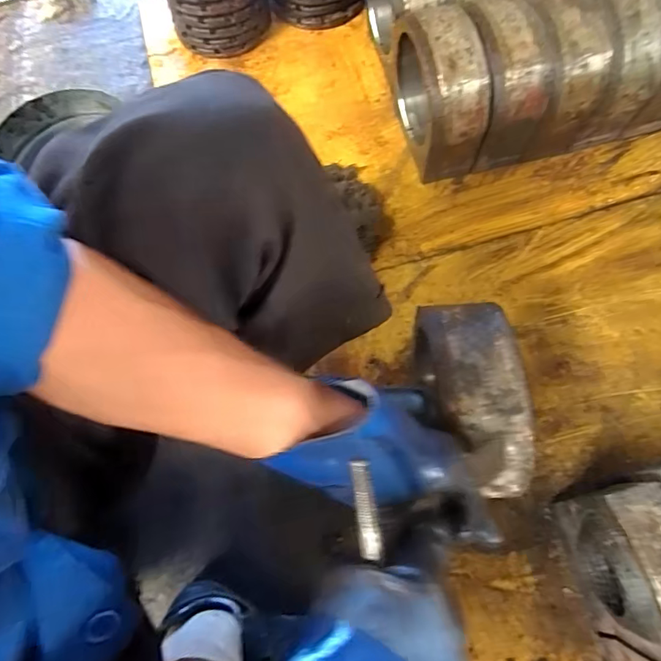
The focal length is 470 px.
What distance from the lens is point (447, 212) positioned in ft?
2.689

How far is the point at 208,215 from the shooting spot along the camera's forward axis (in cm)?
31.2

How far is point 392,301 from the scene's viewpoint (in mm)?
774

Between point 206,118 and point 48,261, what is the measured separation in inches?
4.92

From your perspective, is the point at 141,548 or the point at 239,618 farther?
the point at 141,548

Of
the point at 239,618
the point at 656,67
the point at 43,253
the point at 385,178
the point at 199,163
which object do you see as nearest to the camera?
the point at 43,253

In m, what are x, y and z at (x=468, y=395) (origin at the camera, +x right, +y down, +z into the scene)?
(0.141, 0.064, 0.476)

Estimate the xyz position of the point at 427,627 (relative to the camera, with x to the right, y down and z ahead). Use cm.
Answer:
(5.2, 15.6, 25.9)

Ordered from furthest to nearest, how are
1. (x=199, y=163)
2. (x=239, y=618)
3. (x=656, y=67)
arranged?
(x=656, y=67), (x=239, y=618), (x=199, y=163)

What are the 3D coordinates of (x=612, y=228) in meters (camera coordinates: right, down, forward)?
(0.481, -0.174, 0.766)

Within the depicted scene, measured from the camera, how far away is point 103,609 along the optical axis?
321mm

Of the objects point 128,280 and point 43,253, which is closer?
point 43,253

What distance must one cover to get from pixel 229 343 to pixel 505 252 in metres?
0.601

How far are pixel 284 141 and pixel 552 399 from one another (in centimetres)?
57.3

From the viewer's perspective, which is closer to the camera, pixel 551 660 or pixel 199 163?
pixel 199 163

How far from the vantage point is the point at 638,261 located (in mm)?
743

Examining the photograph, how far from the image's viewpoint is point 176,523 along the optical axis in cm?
69.3

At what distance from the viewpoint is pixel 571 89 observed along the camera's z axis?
0.666 m

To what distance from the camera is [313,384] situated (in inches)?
13.49

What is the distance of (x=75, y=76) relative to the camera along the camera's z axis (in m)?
0.974

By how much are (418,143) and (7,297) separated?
2.277ft

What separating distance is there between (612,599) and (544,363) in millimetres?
308

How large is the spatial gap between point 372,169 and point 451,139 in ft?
0.620
